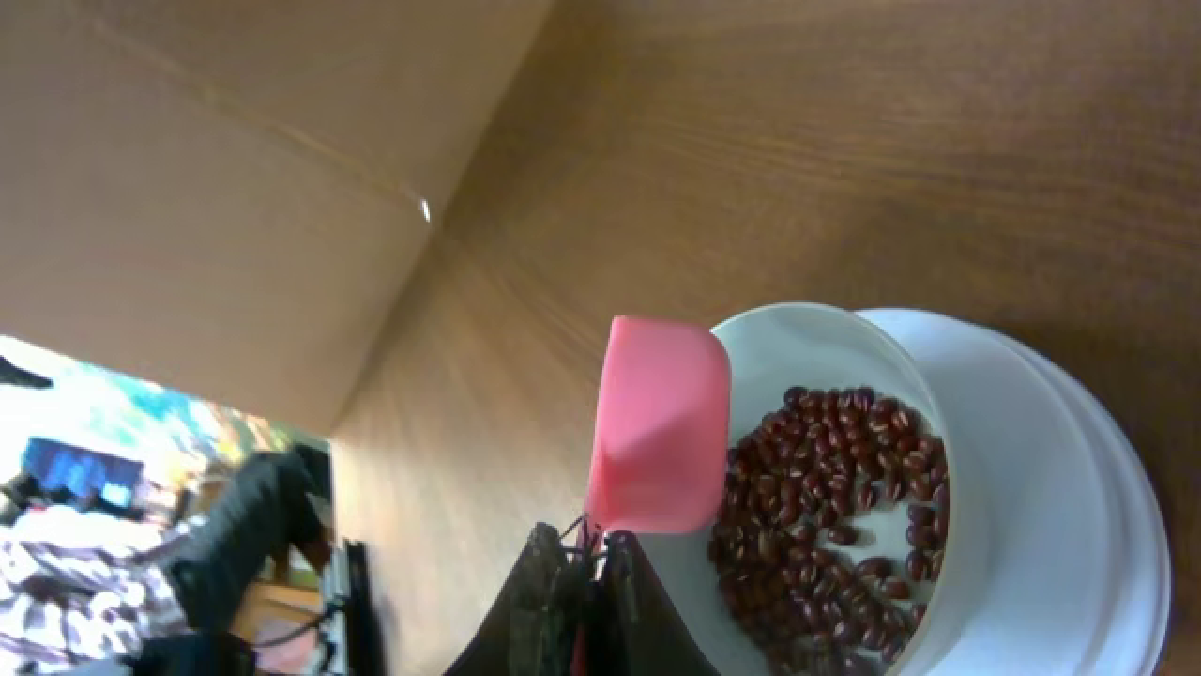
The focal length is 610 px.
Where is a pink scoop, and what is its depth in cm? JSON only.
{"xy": [657, 477], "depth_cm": 9.8}
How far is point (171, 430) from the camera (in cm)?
243.0
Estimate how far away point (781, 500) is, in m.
0.21
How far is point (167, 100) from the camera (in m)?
0.75
